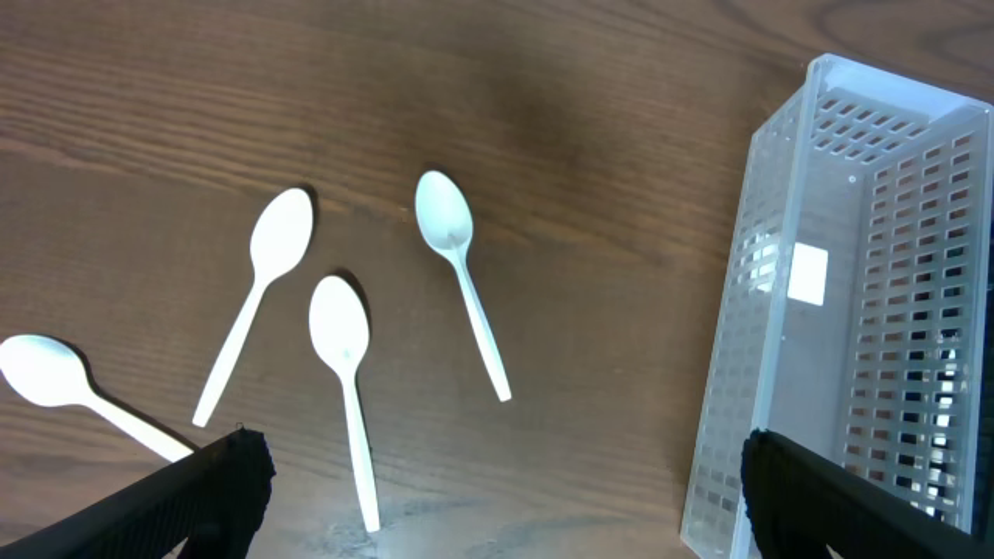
(1) Should you shift left or right to be lined up with the white plastic spoon located at (x=440, y=202)?
Solution: Left
(2) Is the separation between the white perforated container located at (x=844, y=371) and the tool tip below 100 cm? (yes/no)
Solution: Yes
